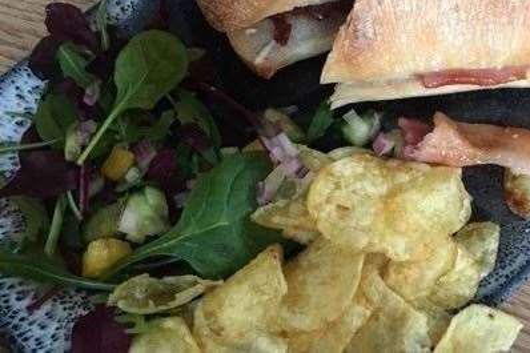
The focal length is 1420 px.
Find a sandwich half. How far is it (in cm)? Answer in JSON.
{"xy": [473, 5], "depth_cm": 54.1}
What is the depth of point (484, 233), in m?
0.534
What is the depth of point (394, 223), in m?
0.517
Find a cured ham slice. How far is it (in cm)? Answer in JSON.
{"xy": [510, 145], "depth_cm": 54.6}
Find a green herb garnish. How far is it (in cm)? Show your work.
Position in the image: (216, 221)
Edge pixels: (115, 273), (269, 163)
Apparent size = √((269 - 115)² + (273 - 163)²) = 189 px
True size ≈ 7.2 cm
Depth = focal length × true size / apparent size = 1420 × 7.2 / 189 = 54.1 cm
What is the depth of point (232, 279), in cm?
51.9
